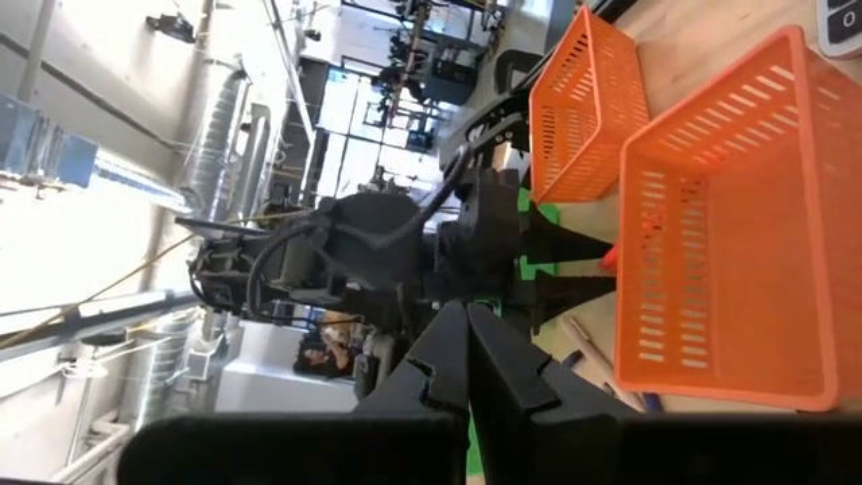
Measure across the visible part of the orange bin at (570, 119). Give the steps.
Actual span ≈ 16.3 cm
Opposite edges: (539, 201), (626, 35)
Span in pixels = √((626 - 539)² + (201 - 35)²) = 187 px
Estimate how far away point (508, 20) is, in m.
4.346
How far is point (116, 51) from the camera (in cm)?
298.1
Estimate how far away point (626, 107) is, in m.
0.341
